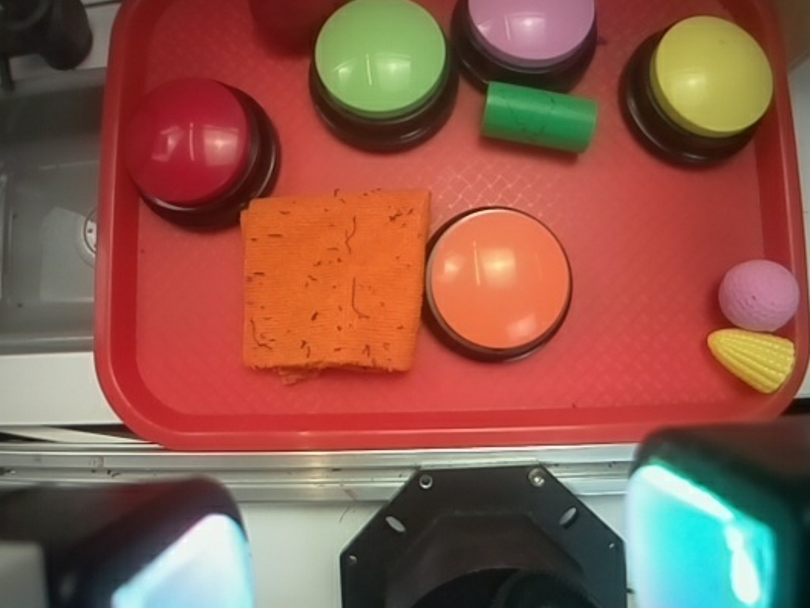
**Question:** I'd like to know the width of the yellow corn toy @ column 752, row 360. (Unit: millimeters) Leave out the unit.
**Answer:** 28

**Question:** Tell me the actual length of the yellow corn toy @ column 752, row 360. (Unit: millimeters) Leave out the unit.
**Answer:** 45

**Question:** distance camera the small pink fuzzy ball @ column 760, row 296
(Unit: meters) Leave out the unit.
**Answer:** 0.265

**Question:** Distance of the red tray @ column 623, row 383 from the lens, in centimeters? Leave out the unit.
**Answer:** 29.3

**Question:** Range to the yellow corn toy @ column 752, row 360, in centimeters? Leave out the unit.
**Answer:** 27.3

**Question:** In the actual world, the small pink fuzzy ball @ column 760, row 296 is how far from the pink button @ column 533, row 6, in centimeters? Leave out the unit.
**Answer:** 19.8

